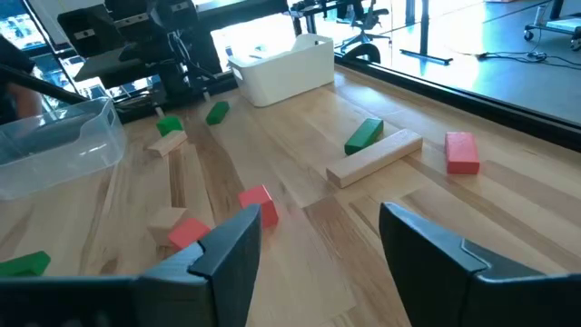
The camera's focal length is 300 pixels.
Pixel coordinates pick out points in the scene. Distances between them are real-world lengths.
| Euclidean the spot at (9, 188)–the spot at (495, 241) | 62.5 cm. |
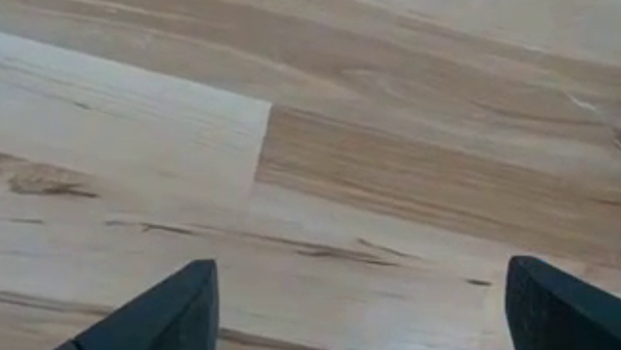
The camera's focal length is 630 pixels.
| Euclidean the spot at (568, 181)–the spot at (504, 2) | 8.2 cm. |
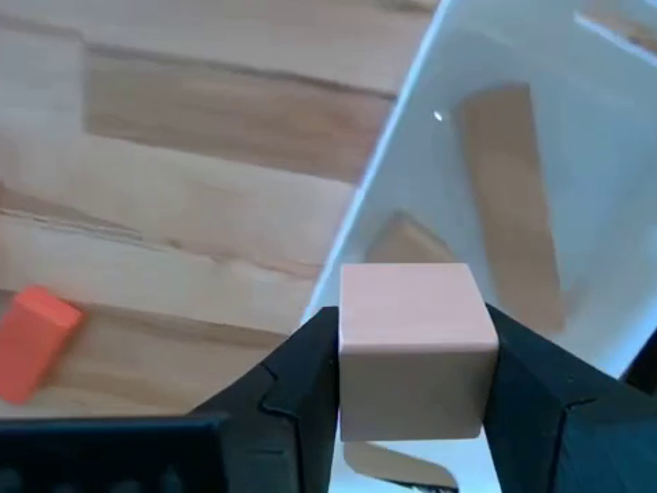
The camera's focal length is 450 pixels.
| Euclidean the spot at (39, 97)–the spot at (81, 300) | 10.1 cm. |
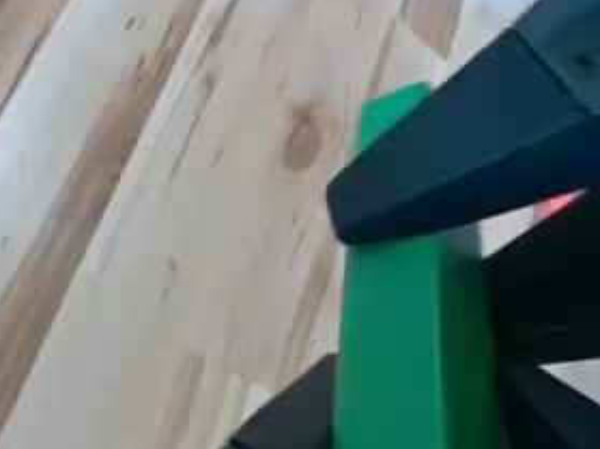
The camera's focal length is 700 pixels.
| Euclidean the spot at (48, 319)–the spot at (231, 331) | 6.9 cm. |
